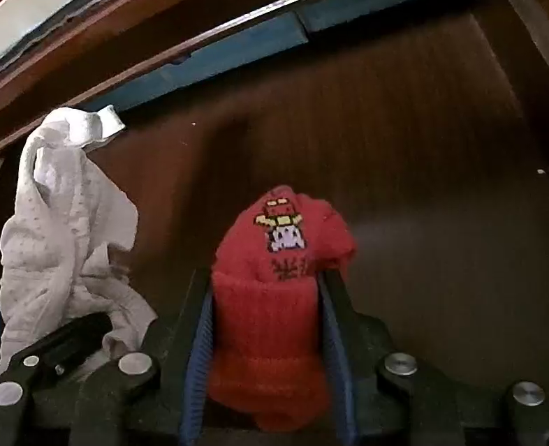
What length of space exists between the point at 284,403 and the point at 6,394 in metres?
0.070

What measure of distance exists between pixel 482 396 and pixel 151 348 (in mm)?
70

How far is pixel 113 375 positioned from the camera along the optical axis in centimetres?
7.5

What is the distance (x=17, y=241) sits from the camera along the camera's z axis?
171mm

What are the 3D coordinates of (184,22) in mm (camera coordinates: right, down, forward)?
(-42, -93, 183)

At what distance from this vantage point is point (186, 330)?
3.63 inches

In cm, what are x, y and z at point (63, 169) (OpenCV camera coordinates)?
(-10.3, -2.4, 19.2)

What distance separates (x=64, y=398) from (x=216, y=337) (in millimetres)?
46

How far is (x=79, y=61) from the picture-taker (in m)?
0.199

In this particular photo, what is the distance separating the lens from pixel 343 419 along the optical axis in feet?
0.242

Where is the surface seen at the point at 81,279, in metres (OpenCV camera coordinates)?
(-0.091, 0.029, 0.190)

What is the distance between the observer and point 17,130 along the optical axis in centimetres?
25.6

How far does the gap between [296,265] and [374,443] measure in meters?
0.054

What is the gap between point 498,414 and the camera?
6.8cm

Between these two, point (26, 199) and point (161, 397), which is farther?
point (26, 199)

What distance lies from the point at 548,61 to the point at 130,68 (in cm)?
20.3

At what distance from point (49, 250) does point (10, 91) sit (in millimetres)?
109

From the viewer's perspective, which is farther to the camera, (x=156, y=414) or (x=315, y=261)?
(x=315, y=261)

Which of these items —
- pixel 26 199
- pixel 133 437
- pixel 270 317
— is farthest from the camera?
pixel 26 199

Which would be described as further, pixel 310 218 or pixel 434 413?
pixel 310 218

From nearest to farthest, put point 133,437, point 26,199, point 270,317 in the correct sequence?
point 133,437 < point 270,317 < point 26,199

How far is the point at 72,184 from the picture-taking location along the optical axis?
0.635 ft

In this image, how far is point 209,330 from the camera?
10.7cm
